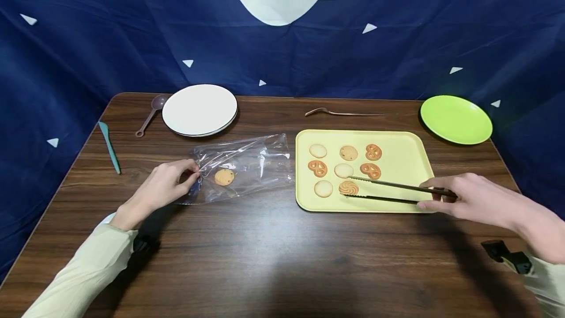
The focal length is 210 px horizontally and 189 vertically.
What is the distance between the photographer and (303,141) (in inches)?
19.81

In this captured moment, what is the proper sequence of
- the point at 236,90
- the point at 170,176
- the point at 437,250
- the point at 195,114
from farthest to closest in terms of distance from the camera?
the point at 236,90 → the point at 195,114 → the point at 437,250 → the point at 170,176

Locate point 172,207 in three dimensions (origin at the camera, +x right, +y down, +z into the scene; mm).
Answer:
(-240, 111, 426)

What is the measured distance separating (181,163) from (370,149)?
16.23 inches

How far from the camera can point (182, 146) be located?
490mm

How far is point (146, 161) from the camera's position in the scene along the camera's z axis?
47.4 centimetres

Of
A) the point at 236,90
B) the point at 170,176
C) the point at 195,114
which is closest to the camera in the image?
the point at 170,176

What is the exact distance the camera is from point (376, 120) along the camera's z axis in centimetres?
55.6

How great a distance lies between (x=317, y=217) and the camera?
426 mm

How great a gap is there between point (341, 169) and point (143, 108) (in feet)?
1.774

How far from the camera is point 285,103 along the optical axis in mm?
574

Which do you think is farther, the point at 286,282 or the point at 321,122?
the point at 321,122

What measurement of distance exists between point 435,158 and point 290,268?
43.0cm

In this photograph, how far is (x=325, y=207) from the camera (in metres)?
0.435

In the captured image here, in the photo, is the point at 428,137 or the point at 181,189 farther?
the point at 428,137

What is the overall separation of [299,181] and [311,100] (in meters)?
0.272

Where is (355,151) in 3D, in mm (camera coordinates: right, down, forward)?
(158, -17, 498)

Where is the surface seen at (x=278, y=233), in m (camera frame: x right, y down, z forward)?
(-0.022, 0.162, 0.407)

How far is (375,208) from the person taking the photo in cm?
43.8

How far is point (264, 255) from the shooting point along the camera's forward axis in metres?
0.388

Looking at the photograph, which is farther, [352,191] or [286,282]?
[352,191]

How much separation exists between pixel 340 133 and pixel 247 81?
28.4 centimetres

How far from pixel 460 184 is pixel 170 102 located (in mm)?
612
